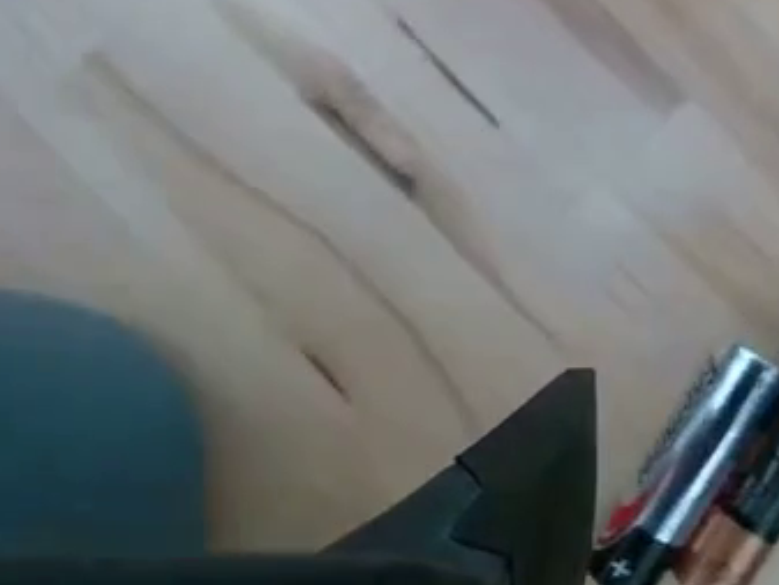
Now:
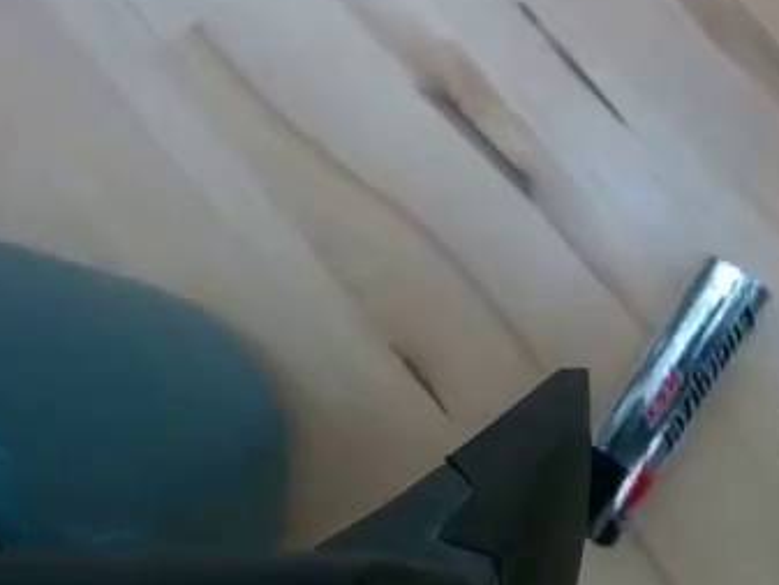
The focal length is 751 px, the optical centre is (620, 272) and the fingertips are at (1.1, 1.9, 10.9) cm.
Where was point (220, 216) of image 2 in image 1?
[131, 234]
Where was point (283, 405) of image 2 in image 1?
[199, 412]
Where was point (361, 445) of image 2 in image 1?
[276, 446]
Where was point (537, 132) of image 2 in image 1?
[418, 138]
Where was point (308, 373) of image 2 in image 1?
[222, 379]
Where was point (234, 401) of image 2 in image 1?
[151, 410]
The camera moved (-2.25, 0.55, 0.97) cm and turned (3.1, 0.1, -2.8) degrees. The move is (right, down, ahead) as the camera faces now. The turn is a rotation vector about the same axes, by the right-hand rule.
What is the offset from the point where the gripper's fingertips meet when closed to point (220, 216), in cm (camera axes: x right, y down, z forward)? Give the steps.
In image 1: (131, 234)
Lens distortion: small
With the camera's turn undone = (131, 234) rotated by (-3.1, -0.1, 2.8) degrees = (132, 251)
Disparity in x = 132 − 220 = -88 px
Pixels from centre = 132 − 620 = -488 px
Depth = (focal length × move right − pixels from centre × move ahead) / disparity = (751 × (-2.25) − (-488) × 0.97) / (-88) = (-1689.75 − (-473.36)) / (-88) = -1216.39 / (-88) = 13.8 cm
Right of the camera = (x − centre x) × depth / focal length = (220 − 620) × 13.8 / 751 = -7.4 cm
Down from the camera = (y − centre y) × depth / focal length = (216 − 272) × 13.8 / 751 = -1.0 cm
From the fingertips = (right, down, depth) − fingertips = (-7.4, -1.0, 13.8) − (1.1, 1.9, 10.9) = (-8.5, -2.9, 2.9) cm
Is that point where the fingertips would close? no
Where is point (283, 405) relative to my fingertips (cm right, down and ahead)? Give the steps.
In image 1: (199, 412)
Lens distortion: small
With the camera's turn undone = (199, 412) rotated by (-3.1, -0.1, 2.8) degrees = (185, 434)
Disparity in x = 185 − 283 = -98 px
Pixels from centre = 185 − 620 = -435 px
Depth = (focal length × move right − pixels from centre × move ahead) / disparity = (751 × (-2.25) − (-435) × 0.97) / (-98) = (-1689.75 − (-421.95)) / (-98) = -1267.8 / (-98) = 12.9 cm
Right of the camera = (x − centre x) × depth / focal length = (283 − 620) × 12.9 / 751 = -5.8 cm
Down from the camera = (y − centre y) × depth / focal length = (405 − 272) × 12.9 / 751 = 2.3 cm
From the fingertips = (right, down, depth) − fingertips = (-5.8, 2.3, 12.9) − (1.1, 1.9, 10.9) = (-6.9, 0.4, 2.0) cm
Is that point where the fingertips would close? no
